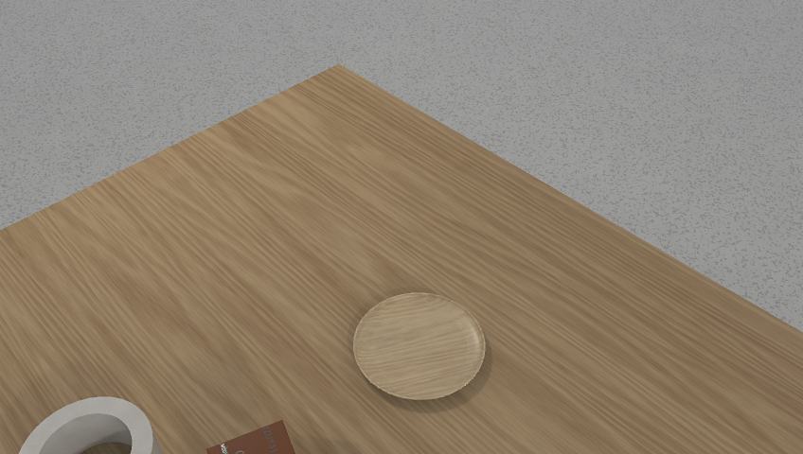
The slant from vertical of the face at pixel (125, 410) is 90 deg.
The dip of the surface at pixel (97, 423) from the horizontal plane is 90 deg.
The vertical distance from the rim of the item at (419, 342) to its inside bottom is 0.8 centimetres.
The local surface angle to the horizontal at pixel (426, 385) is 3 deg.
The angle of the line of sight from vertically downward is 46 deg.
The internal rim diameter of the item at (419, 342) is 13.0 centimetres.
